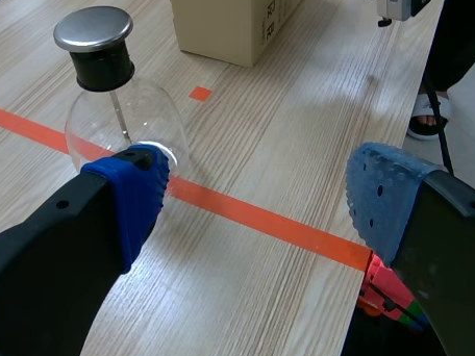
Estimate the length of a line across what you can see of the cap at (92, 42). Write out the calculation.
Real size ≈ 5.4 cm
Opposite edges: (92, 7), (94, 91)
Size in pixels = √((94 - 92)² + (91 - 7)²) = 84 px
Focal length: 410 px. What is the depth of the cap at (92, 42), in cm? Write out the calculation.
Depth = focal length · real size / size in pixels = 410 · 5.4 / 84 = 26.4 cm
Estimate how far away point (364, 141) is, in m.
0.38
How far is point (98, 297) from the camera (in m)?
0.10
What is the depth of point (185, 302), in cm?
29.0
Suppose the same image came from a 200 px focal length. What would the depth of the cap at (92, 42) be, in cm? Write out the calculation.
Depth = focal length · real size / size in pixels = 200 · 5.4 / 84 = 12.9 cm
